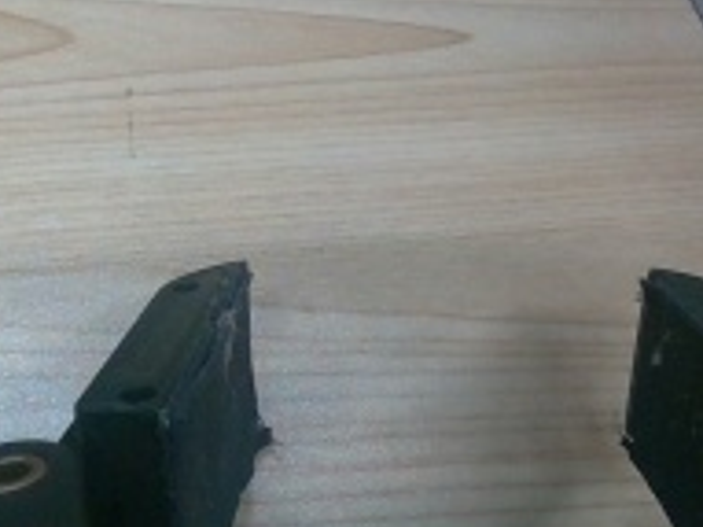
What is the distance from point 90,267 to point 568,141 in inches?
3.31

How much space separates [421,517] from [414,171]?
0.058 m

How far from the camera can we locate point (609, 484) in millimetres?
109

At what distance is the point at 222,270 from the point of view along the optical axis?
0.315 ft

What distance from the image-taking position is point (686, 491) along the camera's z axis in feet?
0.270

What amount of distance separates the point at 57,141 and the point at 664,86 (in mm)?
111

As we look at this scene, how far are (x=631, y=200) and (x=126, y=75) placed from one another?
0.089 m

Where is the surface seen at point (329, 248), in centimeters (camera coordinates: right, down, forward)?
(-0.3, -0.2, 12.4)

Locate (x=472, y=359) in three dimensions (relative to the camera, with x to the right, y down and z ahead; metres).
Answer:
(0.018, 0.014, 0.117)

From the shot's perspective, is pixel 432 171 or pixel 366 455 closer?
pixel 366 455

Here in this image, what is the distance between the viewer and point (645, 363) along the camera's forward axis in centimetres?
9.0

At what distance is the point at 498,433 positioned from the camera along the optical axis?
0.111 m

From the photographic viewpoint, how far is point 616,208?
0.448ft

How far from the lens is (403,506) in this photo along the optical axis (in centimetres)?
10.4

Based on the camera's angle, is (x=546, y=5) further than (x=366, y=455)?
Yes

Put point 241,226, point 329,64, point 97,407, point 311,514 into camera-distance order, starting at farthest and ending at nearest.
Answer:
point 329,64, point 241,226, point 311,514, point 97,407

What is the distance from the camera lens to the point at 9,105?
132 millimetres

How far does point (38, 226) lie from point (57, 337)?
19 millimetres

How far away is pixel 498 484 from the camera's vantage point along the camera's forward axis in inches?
4.21

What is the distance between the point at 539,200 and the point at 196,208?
5.6cm

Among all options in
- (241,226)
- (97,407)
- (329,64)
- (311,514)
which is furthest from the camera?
(329,64)

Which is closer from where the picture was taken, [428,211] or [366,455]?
[366,455]

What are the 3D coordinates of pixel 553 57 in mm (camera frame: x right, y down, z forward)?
(39, -40, 155)
